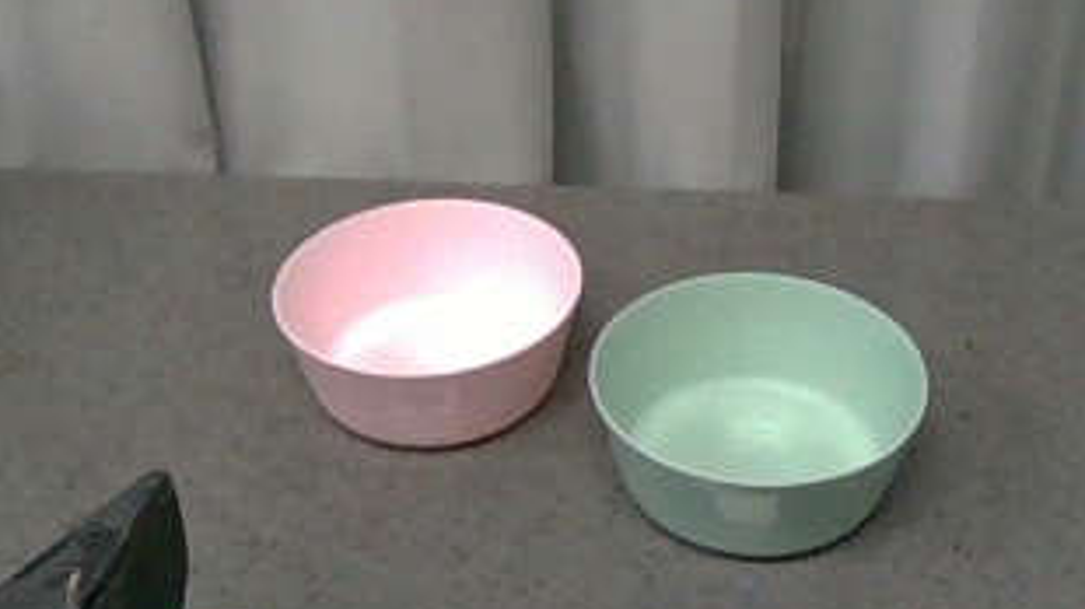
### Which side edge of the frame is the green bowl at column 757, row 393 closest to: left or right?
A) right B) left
A

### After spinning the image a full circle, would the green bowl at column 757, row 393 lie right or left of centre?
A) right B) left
A

